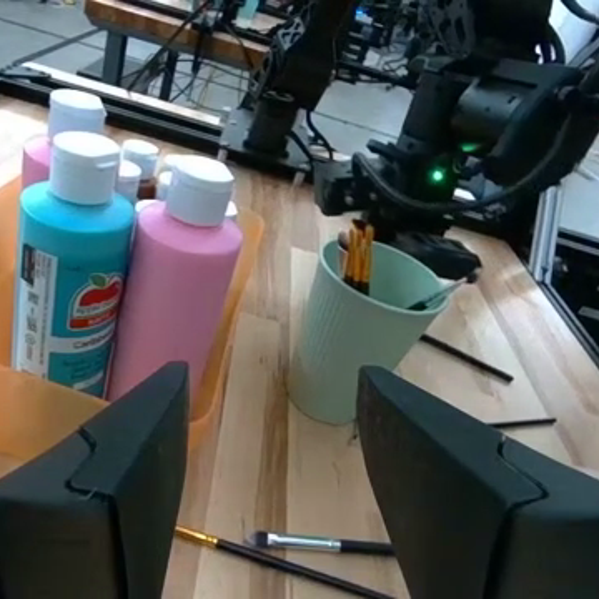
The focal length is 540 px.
Is a rightward move of the pink bottle at 177,268 required to bring it in line with the stationary gripper? yep
OK, so which way does the taller teal bottle at 64,278 need to be slid to line up with the gripper, left or right in this view? right
